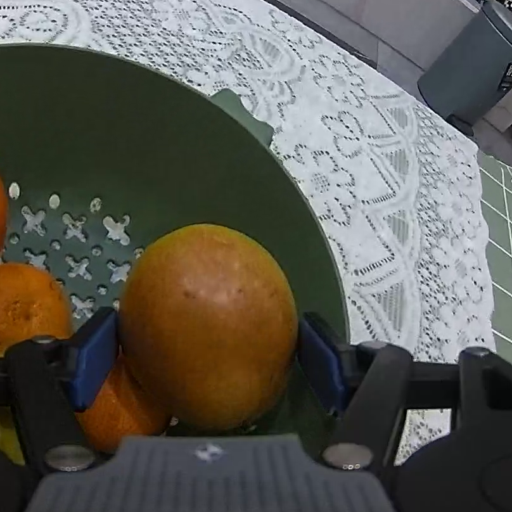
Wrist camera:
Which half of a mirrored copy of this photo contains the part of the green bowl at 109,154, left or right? Right
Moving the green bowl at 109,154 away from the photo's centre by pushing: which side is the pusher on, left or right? Right
